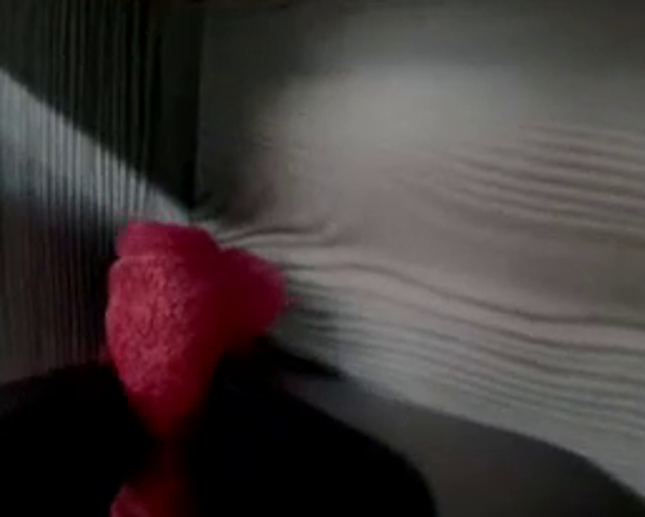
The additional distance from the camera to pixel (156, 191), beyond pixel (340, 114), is 2.0 centimetres.
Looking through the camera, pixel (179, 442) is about 9.7 centimetres away.
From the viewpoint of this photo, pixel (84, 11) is 8.4 centimetres away.
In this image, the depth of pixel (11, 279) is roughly 8.8 centimetres.
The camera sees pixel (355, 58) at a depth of 10.4 centimetres.
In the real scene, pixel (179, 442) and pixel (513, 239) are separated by 9.8 centimetres, point to point.
